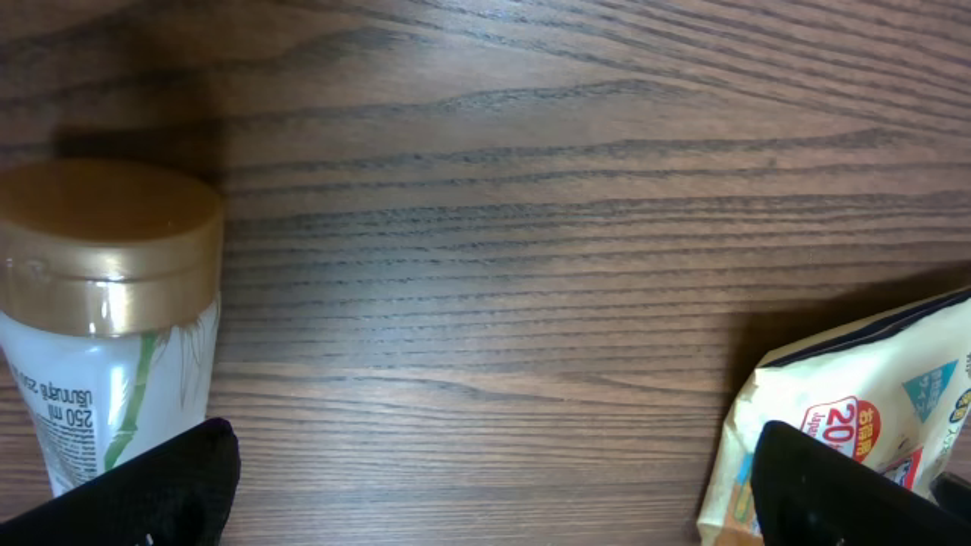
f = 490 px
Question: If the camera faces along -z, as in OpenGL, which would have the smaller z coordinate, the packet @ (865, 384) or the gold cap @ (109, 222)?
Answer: The packet

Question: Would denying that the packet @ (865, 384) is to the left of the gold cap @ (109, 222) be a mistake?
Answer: No

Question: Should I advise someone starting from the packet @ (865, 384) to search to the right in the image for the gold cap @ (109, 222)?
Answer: No

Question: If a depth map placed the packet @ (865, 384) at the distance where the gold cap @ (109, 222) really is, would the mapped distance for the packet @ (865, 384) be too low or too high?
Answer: Too low

